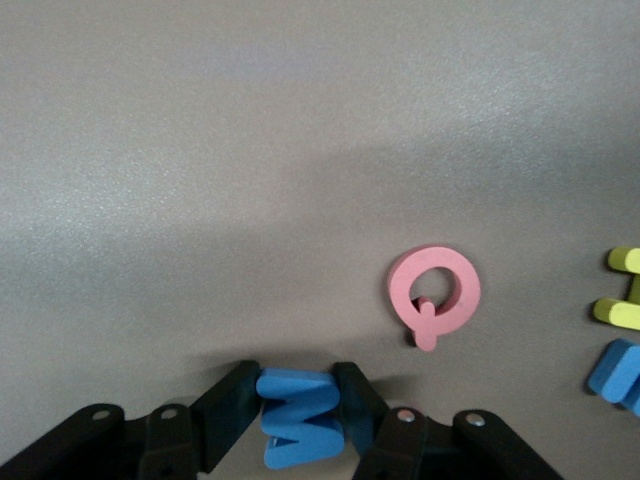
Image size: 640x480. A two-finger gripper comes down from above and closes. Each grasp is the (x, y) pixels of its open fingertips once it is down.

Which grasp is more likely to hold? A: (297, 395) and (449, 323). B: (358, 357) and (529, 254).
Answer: B

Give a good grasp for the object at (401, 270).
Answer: [[377, 346], [482, 234]]

